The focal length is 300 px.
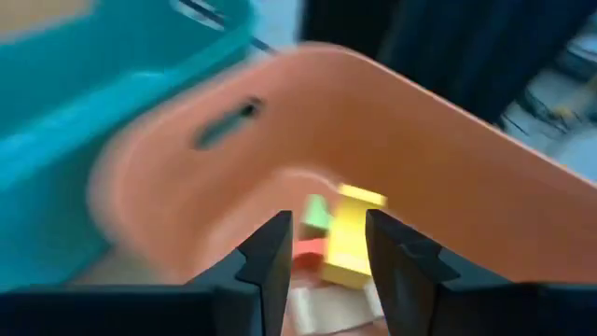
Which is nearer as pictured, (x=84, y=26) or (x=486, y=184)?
(x=486, y=184)

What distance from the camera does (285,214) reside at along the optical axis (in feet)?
0.331

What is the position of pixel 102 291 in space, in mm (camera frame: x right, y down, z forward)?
(-24, 15, 36)

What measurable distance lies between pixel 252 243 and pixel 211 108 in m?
0.126

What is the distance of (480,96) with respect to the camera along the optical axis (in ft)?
3.750

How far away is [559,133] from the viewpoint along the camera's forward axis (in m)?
1.551

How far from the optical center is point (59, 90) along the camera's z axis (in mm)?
288

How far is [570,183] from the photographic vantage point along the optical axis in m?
0.167

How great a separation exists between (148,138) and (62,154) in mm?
38

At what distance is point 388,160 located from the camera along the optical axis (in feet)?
0.783

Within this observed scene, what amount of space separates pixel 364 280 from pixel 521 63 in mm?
1189

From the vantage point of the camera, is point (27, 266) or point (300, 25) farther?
point (300, 25)

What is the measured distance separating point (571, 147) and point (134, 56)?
193.7cm

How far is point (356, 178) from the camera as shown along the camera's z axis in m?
0.271

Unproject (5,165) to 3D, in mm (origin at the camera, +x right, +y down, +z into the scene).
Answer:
(-251, -3, 255)

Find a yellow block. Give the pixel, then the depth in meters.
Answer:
(350, 234), 0.205 meters

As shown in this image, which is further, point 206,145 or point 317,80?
point 317,80

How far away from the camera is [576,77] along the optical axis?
166.1 centimetres
